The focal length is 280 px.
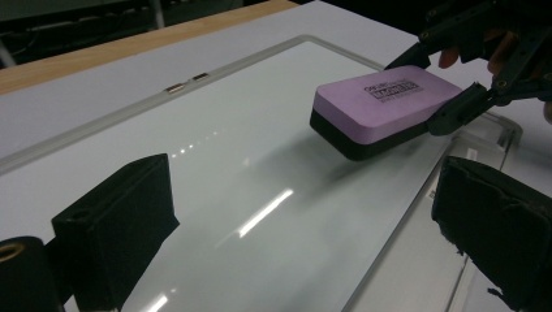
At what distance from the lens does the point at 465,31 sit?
0.700 feet

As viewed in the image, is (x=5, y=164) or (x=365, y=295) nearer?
(x=365, y=295)

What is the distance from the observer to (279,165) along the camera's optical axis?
0.234m

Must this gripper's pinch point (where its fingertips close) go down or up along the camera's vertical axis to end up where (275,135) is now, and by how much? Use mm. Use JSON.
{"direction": "up", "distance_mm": 26}

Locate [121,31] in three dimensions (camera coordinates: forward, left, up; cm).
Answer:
(174.3, 95.9, 77.5)

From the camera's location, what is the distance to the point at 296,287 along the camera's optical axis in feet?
0.548

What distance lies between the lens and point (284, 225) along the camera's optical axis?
0.641 ft

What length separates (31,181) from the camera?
0.201 m

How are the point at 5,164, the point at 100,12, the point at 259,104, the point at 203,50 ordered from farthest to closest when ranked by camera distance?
the point at 100,12 > the point at 203,50 > the point at 259,104 > the point at 5,164

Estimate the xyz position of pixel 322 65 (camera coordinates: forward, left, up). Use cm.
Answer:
(36.4, -5.9, 11.7)

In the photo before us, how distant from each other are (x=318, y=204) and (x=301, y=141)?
0.070 meters

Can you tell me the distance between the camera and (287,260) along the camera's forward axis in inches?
7.01

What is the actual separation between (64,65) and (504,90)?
0.460 metres

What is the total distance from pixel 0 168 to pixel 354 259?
0.260 meters

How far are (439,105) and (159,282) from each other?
209 mm

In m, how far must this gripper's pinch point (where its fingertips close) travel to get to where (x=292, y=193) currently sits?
0.104

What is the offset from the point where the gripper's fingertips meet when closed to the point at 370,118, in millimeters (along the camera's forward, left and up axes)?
(50, -45, 29)

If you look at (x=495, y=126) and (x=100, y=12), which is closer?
(x=495, y=126)

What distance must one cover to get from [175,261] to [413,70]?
21.8 centimetres

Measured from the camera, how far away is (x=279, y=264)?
0.176 meters

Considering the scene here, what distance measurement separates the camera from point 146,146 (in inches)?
9.27

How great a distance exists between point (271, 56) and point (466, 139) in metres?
0.243

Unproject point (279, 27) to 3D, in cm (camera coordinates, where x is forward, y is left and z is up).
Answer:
(45.7, -0.5, 20.9)

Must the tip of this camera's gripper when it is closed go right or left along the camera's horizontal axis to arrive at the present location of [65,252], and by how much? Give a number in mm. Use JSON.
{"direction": "left", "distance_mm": 53}

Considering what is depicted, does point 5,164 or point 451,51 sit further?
point 451,51

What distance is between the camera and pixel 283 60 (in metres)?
0.364

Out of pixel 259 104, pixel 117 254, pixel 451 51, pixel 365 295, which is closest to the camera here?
pixel 117 254
